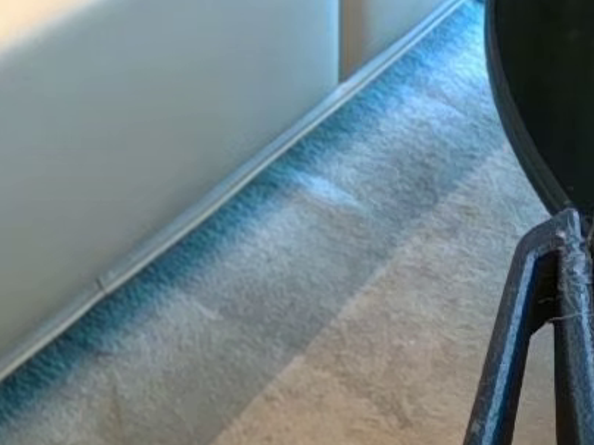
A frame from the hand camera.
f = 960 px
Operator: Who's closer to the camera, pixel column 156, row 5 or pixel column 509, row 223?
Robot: pixel column 156, row 5
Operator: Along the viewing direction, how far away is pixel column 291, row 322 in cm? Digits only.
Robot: 110.6
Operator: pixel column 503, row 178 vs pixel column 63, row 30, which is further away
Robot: pixel column 503, row 178
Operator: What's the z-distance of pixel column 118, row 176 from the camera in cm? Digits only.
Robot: 91.0
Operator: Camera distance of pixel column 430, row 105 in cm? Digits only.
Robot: 138.2
